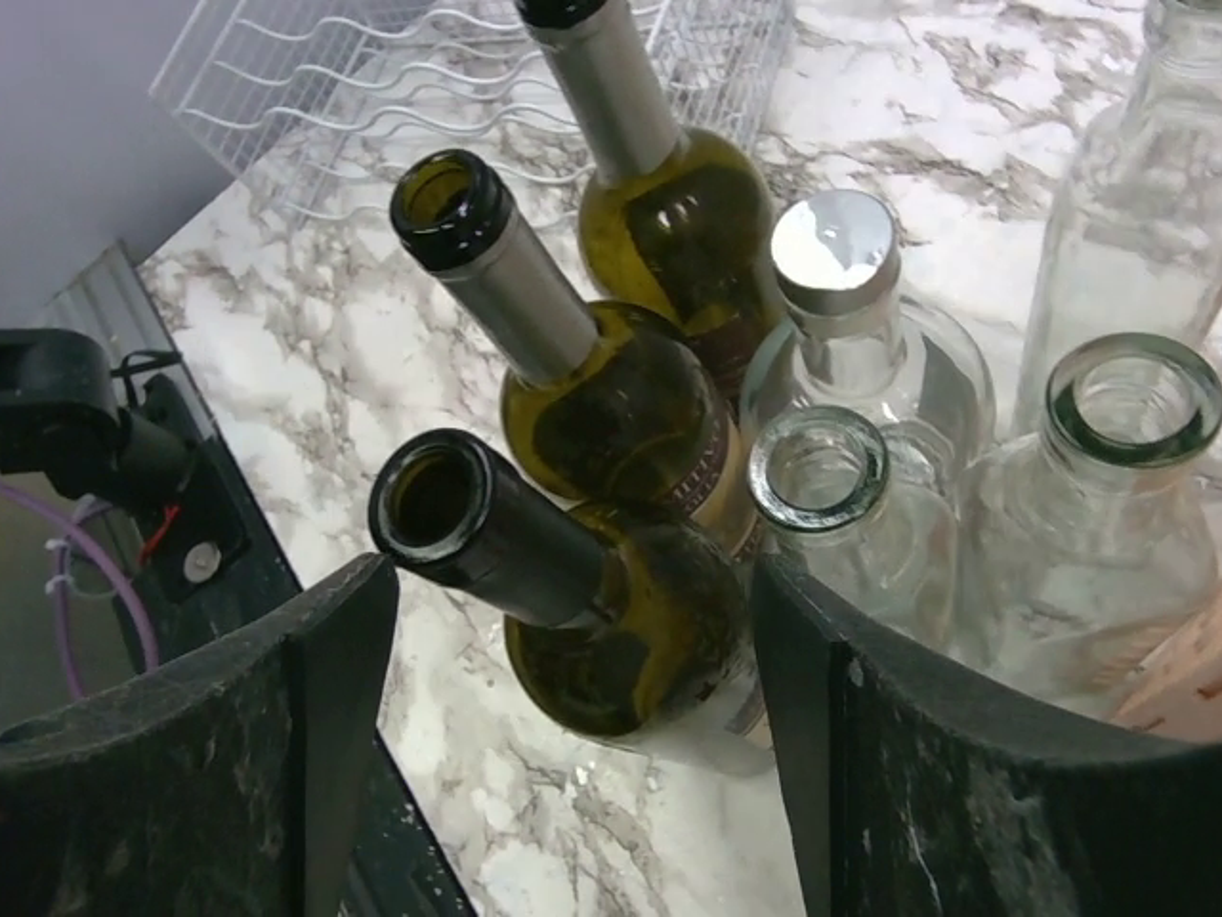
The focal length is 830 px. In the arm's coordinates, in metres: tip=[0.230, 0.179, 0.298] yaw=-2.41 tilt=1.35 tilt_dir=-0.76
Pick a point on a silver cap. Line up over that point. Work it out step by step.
Silver cap: at (835, 237)
Spot straight below the gripper: (696, 671)
Offset right in the picture ≈ 0.053 m
Offset up in the picture ≈ 0.101 m
Picture right, in the arm's axes = (cos(yaw), sin(yaw)) = (cos(-2.41), sin(-2.41)) = (-0.744, -0.668)
Picture up, in the arm's axes = (-sin(yaw), cos(yaw)) = (0.668, -0.744)
Move = offset right × picture right + offset up × picture up = 0.053 × (-0.744, -0.668) + 0.101 × (0.668, -0.744) = (0.028, -0.111) m
Goal = tip + move = (0.230, 0.179) + (0.028, -0.111) = (0.258, 0.068) m
Distance to move = √(0.028² + (-0.111)²) = 0.114 m
Lined up to begin with (within 0.02 m)? 0.114 ≥ 0.02, so no
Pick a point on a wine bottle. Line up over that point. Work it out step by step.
Wine bottle: at (676, 214)
Spot straight below the gripper: (696, 671)
Offset right in the picture ≈ 0.005 m, after correcting for the viewing angle (in raw pixels, the point is left of the landing spot)
Offset up in the picture ≈ 0.148 m
Picture right, in the arm's axes = (cos(yaw), sin(yaw)) = (cos(-2.41), sin(-2.41)) = (-0.744, -0.668)
Picture up, in the arm's axes = (-sin(yaw), cos(yaw)) = (0.668, -0.744)
Move = offset right × picture right + offset up × picture up = 0.005 × (-0.744, -0.668) + 0.148 × (0.668, -0.744) = (0.095, -0.113) m
Goal = tip + move = (0.230, 0.179) + (0.095, -0.113) = (0.325, 0.066) m
Distance to move = √(0.095² + (-0.113)²) = 0.148 m
Lined up to begin with (within 0.02 m)? 0.148 ≥ 0.02, so no
